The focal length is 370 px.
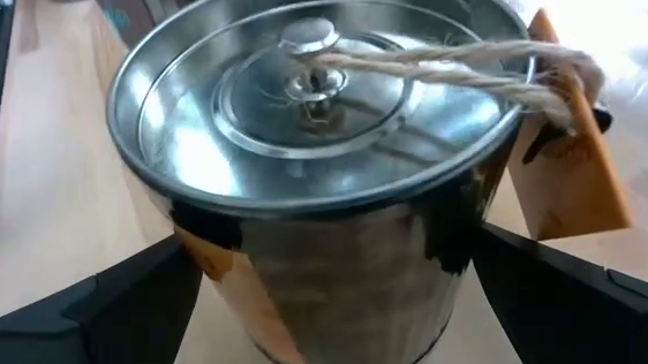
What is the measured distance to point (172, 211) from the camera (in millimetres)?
66

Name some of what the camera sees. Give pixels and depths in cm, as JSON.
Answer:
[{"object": "silvery candle tin", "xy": [315, 182], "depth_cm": 7.0}]

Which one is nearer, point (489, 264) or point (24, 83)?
point (489, 264)

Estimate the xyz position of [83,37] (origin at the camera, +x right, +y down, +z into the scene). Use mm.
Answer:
(-194, -117, 294)

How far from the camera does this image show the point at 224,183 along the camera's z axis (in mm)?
73

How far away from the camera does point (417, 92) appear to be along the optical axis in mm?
81

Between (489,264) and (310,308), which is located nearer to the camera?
(310,308)

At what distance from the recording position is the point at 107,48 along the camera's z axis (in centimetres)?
27.6

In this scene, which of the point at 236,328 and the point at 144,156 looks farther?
the point at 236,328

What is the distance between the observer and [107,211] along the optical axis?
171 millimetres

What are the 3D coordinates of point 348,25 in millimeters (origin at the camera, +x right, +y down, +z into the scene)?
(7, -44, 106)

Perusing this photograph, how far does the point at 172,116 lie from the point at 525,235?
0.425 feet

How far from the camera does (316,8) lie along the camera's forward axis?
109mm

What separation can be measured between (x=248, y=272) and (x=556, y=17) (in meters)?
0.26

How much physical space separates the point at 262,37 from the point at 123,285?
7.4 centimetres

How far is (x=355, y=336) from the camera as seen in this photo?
0.09 metres

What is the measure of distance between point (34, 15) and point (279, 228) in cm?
41.5

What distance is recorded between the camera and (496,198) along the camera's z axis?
155mm
